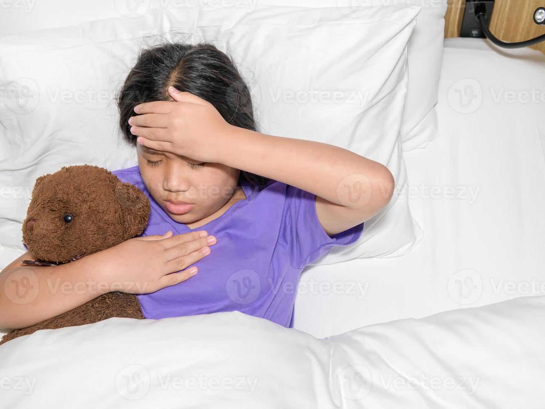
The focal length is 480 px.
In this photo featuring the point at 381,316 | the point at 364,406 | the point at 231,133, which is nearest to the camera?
the point at 364,406

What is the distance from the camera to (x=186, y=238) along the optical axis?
0.95 meters

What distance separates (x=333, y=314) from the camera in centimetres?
106

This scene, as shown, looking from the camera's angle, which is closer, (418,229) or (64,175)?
(64,175)

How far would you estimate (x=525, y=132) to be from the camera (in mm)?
1177

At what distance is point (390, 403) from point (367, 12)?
78 cm

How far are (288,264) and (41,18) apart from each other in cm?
79

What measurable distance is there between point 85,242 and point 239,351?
329 millimetres

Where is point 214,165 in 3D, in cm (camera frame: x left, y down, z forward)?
(11, -7, 91)

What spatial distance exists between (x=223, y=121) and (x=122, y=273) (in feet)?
1.08

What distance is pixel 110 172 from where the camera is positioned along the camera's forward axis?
866 mm

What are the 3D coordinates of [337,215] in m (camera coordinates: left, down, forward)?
(-0.12, 0.02, 0.89)

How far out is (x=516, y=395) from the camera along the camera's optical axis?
72 centimetres

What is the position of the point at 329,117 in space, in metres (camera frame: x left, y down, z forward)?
(-0.12, -0.19, 1.04)

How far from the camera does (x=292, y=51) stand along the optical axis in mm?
1025

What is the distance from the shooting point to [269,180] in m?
1.07

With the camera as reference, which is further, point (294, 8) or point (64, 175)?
point (294, 8)

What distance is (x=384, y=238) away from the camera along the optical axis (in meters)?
1.07

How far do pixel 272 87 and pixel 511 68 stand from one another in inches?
25.9

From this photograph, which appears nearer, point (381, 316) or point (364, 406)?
point (364, 406)

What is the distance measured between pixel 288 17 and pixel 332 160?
1.29 feet

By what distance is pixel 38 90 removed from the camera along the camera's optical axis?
1.02 meters

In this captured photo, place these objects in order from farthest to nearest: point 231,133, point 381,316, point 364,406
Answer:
point 381,316 > point 231,133 > point 364,406
